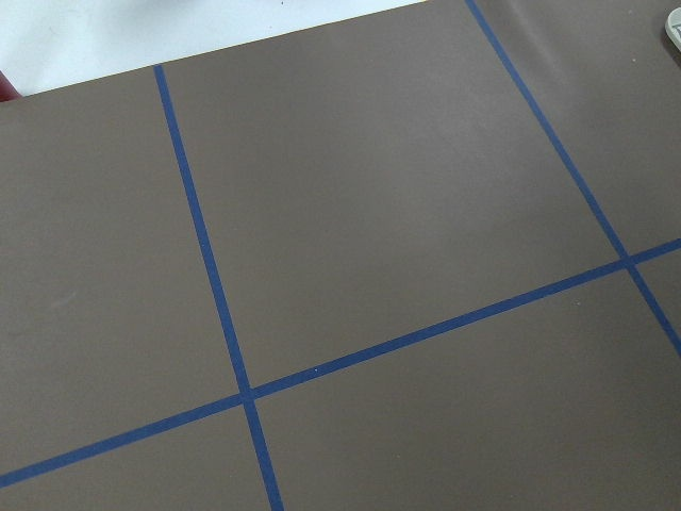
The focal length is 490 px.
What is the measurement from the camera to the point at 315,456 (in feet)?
1.400

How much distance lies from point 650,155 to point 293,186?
15.85 inches

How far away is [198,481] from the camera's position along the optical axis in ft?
1.364

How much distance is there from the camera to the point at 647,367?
1.529 feet

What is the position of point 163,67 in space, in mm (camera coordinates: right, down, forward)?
(-206, -222, 575)

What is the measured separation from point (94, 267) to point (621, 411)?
1.689 feet

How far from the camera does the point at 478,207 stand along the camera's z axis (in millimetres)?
523

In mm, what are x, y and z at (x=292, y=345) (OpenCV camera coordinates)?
(-46, 81, 461)

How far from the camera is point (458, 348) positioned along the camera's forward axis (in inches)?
18.36

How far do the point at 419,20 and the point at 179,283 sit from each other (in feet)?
1.417

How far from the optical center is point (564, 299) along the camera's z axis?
0.488 meters

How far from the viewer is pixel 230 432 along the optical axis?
43.1cm

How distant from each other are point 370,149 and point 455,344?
22.8cm

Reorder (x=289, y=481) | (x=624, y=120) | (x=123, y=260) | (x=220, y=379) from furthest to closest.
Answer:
(x=624, y=120) > (x=123, y=260) > (x=220, y=379) > (x=289, y=481)

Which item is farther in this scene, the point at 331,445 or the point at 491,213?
the point at 491,213

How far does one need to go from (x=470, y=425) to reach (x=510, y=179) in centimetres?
26.2

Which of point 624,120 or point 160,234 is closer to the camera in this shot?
point 160,234

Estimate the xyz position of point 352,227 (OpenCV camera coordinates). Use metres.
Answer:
(0.012, -0.032, 0.509)

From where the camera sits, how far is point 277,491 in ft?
1.364

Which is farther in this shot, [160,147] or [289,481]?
[160,147]

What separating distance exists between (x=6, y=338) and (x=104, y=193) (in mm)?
165

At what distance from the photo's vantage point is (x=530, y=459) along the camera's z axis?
17.02 inches

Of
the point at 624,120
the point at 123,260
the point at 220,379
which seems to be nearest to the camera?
the point at 220,379
